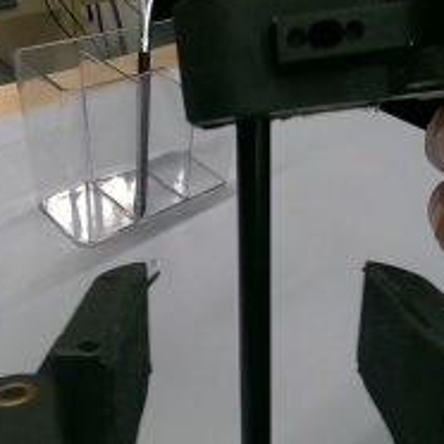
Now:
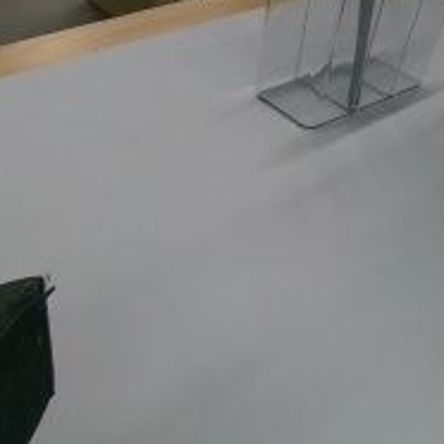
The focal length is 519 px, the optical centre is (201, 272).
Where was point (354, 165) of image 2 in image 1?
hidden
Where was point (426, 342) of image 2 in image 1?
out of view
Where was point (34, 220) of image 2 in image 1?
out of view
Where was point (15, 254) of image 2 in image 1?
out of view
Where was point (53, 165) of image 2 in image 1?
out of view
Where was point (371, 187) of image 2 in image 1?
hidden
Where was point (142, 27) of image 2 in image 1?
out of view
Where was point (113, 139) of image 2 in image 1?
out of view
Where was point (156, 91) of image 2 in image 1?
out of view
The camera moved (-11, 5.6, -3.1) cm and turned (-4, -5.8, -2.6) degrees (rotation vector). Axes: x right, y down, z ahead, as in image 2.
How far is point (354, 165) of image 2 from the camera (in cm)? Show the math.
Match in image 1: hidden, so can't triangulate
Estimated depth ≈ 32.8 cm
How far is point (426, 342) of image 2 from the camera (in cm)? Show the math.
Match in image 1: out of view, so can't triangulate
Estimated depth ≈ 23.7 cm
